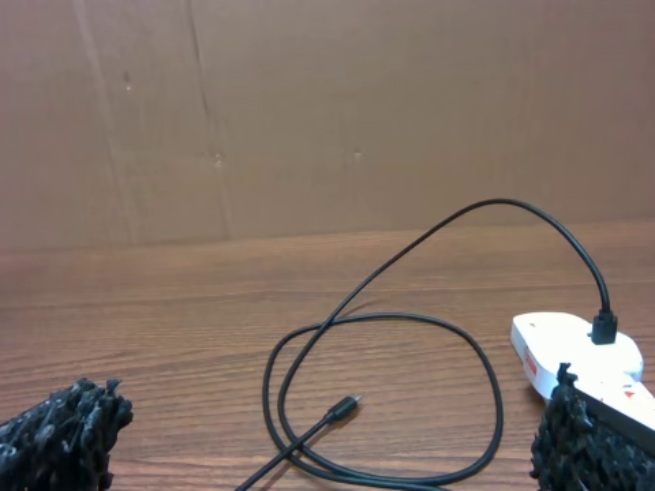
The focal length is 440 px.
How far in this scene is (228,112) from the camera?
578mm

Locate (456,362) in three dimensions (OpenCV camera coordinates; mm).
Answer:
(109, 98, 372)

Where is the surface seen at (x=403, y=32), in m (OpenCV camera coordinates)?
(0.091, -0.255, 0.525)

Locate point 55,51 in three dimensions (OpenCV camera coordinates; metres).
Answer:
(-0.345, -0.247, 0.559)

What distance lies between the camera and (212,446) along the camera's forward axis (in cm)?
31.5

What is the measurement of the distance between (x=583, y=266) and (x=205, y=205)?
490mm

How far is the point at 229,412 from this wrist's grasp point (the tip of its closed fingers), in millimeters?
275

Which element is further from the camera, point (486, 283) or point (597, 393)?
point (486, 283)

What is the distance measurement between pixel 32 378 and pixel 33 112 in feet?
1.241

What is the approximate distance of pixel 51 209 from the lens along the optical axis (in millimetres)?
652

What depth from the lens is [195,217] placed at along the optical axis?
0.643m

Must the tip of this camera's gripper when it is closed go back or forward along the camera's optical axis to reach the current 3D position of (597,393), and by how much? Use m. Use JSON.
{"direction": "forward", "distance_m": 0.182}

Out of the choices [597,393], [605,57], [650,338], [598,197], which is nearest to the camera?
[597,393]

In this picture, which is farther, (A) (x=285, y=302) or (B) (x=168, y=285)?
(B) (x=168, y=285)

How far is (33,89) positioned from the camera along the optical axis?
58.0cm

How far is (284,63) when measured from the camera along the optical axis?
548 millimetres

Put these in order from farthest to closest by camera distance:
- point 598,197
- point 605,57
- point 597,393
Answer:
point 598,197
point 605,57
point 597,393

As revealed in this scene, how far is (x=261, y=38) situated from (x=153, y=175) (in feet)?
0.782

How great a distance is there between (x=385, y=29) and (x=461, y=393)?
0.418m

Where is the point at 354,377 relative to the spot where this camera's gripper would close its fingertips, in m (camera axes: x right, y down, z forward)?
(0.021, 0.074, 0.271)

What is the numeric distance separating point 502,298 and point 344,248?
214 mm

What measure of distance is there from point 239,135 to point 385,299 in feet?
0.972

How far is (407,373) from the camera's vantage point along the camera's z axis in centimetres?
36.5

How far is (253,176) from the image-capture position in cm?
61.2

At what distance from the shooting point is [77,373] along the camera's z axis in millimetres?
401

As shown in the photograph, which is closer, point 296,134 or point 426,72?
point 426,72

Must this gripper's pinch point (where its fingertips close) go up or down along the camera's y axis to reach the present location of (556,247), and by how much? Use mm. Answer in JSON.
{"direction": "up", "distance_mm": 32}
